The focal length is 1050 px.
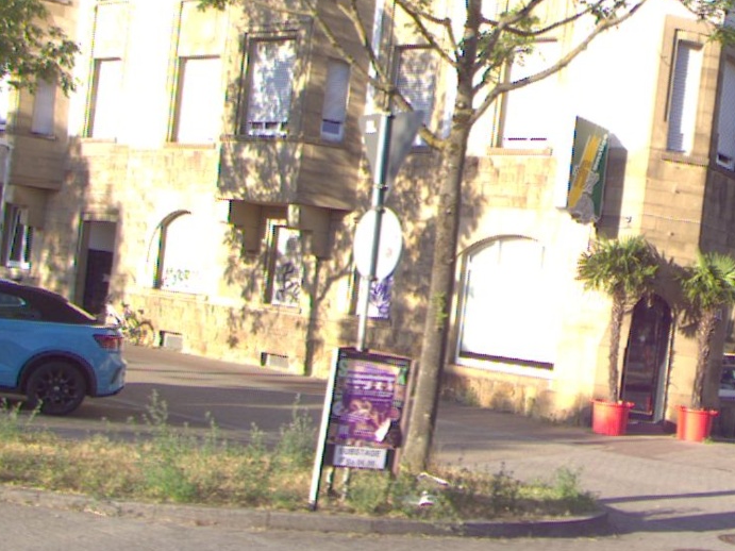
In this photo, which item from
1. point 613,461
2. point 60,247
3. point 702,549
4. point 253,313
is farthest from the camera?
point 60,247

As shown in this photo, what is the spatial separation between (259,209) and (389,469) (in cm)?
1733

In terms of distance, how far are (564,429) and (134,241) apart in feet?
46.3

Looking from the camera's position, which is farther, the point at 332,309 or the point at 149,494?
the point at 332,309

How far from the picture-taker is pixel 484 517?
8.89 m

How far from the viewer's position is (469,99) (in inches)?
410

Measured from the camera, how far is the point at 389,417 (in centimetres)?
853

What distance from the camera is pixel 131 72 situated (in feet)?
96.5

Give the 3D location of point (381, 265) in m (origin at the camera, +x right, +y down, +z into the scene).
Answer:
(0.14, -0.08, 8.81)

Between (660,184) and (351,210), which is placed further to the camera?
(351,210)

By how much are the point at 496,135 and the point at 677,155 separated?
390cm

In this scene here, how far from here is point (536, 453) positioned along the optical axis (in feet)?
50.5

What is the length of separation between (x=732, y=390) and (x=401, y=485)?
14.0 m

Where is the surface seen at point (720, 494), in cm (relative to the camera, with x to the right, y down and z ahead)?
(452, 270, 1285)

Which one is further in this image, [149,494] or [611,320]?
[611,320]

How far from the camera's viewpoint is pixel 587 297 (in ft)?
62.7

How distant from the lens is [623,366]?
18.9m

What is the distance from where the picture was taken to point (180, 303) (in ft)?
89.1

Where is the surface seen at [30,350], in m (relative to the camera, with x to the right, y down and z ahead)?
(-4.06, 0.94, 14.24)

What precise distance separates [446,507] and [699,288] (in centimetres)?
1103

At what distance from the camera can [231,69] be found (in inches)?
985

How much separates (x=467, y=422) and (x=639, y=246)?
425 centimetres

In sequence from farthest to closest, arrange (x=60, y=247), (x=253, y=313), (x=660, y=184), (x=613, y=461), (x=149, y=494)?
(x=60, y=247) → (x=253, y=313) → (x=660, y=184) → (x=613, y=461) → (x=149, y=494)
